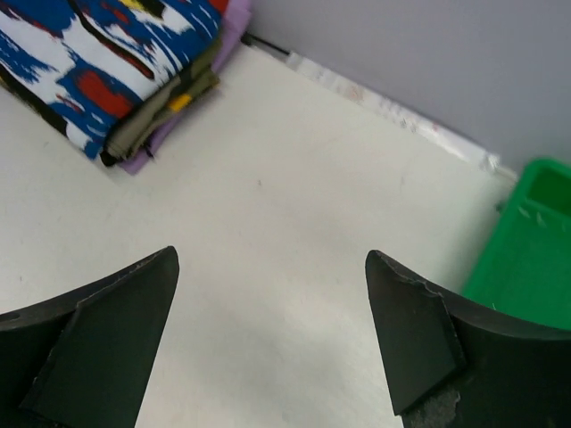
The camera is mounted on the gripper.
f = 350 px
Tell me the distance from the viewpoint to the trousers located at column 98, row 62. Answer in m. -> 0.379 metres
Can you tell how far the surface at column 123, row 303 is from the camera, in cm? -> 9.9 centimetres
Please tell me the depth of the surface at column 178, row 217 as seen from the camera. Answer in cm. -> 42.9 centimetres
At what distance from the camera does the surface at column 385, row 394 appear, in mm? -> 344 millimetres
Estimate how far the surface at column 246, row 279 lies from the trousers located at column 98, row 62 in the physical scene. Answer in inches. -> 11.4 inches
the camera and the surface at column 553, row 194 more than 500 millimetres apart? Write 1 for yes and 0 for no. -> 0
